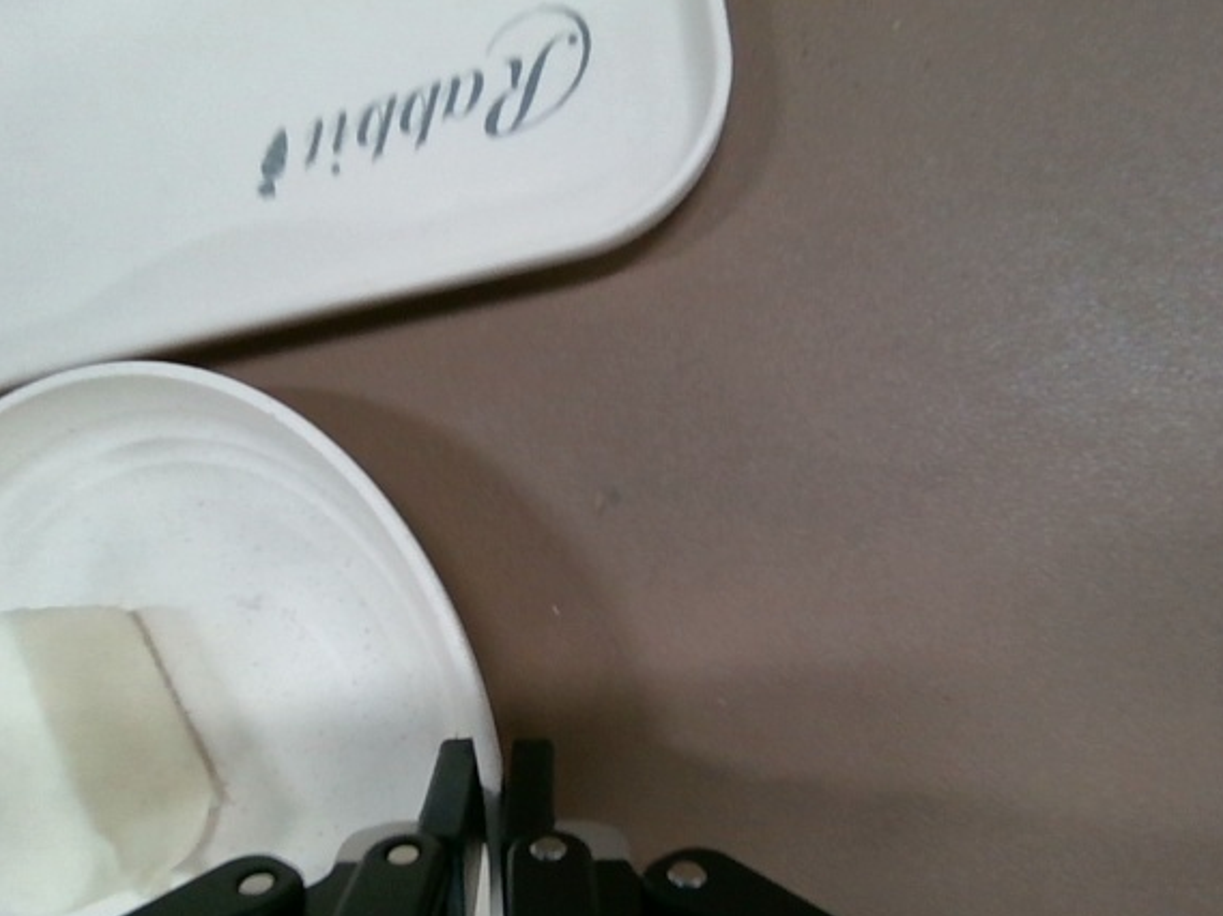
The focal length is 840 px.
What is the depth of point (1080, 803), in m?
0.142
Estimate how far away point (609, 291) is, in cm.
17.7
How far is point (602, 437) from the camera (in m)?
0.175
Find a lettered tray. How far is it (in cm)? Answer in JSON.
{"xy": [183, 160], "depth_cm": 21.2}
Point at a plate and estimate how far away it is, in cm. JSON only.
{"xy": [226, 506], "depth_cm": 19.0}
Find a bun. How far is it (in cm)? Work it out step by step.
Location: (63, 764)
Edge pixels: (26, 611), (95, 903)
Size in the image = sqrt((95 - 26)^2 + (903 - 611)^2) = 300 px
True size ≈ 6.6 cm
Distance = focal length * true size / size in the image = 840 * 6.6 / 300 = 18.5 cm
